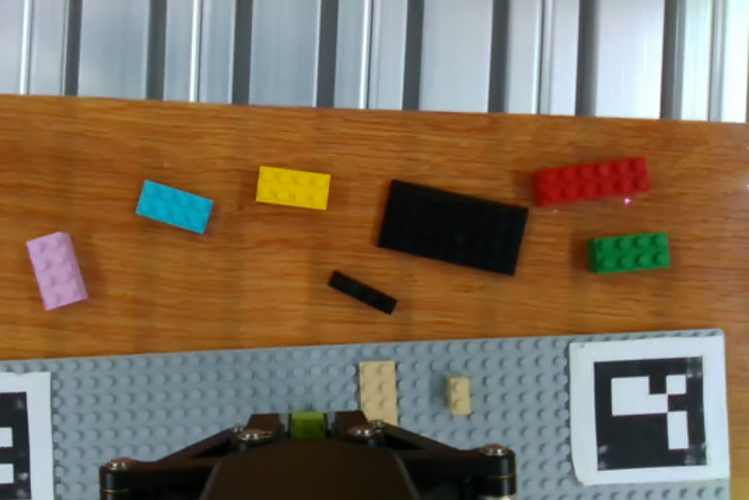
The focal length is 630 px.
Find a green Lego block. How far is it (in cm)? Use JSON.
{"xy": [632, 252], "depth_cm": 28.4}
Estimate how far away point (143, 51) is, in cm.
29.8
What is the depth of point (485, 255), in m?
0.289
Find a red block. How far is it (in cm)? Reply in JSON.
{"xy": [606, 179], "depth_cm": 28.2}
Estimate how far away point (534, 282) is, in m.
0.295
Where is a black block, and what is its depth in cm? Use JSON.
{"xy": [454, 228], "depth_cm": 28.9}
